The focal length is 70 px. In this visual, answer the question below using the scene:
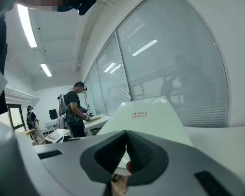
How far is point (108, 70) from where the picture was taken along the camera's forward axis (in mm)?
1430

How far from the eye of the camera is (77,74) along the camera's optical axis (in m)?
4.153

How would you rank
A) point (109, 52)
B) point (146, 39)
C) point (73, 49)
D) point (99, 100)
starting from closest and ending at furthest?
point (146, 39), point (109, 52), point (99, 100), point (73, 49)

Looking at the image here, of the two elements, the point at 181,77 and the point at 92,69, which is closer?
the point at 181,77

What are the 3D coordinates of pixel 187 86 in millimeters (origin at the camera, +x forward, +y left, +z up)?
(483, -557, 94)

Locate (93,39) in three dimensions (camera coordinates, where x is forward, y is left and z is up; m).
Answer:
(1.850, 0.951, 1.825)

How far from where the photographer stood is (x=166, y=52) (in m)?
0.554

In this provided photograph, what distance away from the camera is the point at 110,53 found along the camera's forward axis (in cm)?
127.4

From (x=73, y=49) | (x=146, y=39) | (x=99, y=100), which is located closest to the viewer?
(x=146, y=39)

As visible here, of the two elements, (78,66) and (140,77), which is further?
(78,66)

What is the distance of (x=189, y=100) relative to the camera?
490 millimetres

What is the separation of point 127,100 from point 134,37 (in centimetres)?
92.9

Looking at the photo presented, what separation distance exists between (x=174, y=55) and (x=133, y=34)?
0.657 m

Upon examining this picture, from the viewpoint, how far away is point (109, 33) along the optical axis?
1154 mm

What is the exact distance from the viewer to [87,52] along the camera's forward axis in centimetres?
243.7

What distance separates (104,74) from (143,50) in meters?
1.107

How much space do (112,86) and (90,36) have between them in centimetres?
239.4

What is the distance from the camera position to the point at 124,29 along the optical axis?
2.891 ft

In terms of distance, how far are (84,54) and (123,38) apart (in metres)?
2.805

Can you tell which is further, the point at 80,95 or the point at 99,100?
the point at 80,95

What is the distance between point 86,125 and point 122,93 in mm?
949

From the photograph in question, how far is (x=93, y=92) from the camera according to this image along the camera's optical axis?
2.536 m

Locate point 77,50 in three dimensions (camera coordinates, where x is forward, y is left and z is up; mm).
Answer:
(2418, 1888, 1922)
